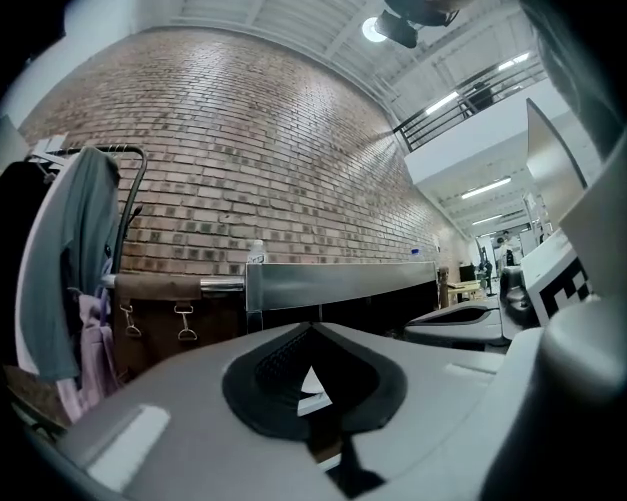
Looking at this photo, what's the depth of point [348, 221]?
Approximately 108.6 centimetres.

Work out how far point [376, 190] is from the camera's viewpoint.
About 143.6 centimetres.

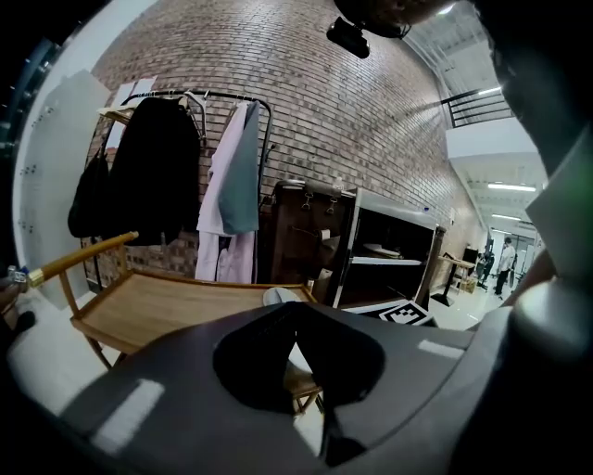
Looking at this photo, what's the depth of point [385, 168]?
Approximately 113.8 centimetres.

Work out how far point [388, 128] is from the camera's viewpoint.
About 108.2 centimetres.

